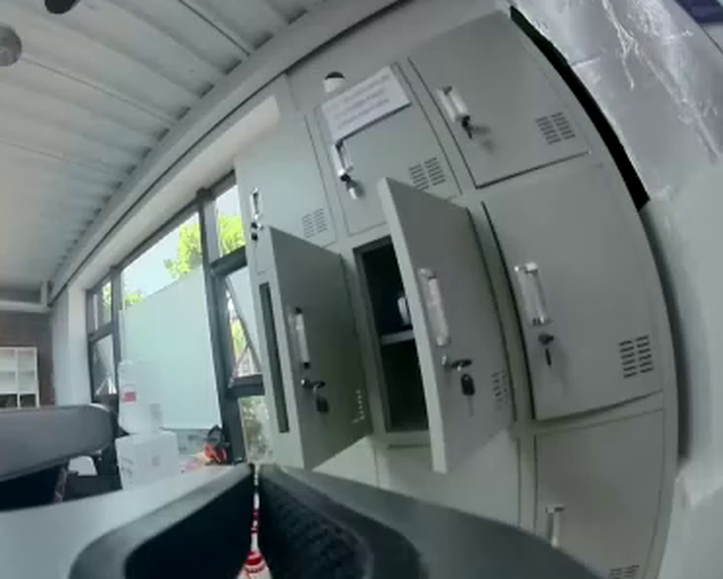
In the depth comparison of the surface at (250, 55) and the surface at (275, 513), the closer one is the surface at (275, 513).
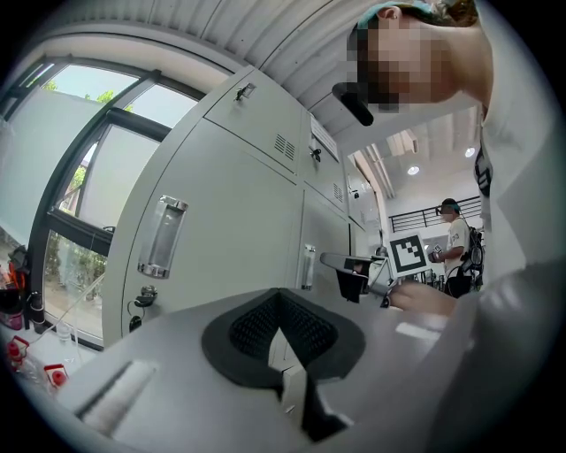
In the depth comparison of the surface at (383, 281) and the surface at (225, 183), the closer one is the surface at (383, 281).
